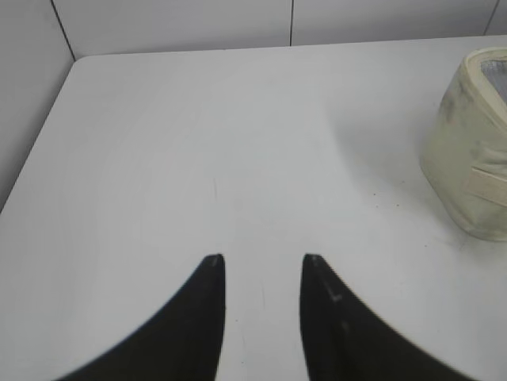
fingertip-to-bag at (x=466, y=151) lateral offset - right 0.199 m
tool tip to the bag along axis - 0.260 m
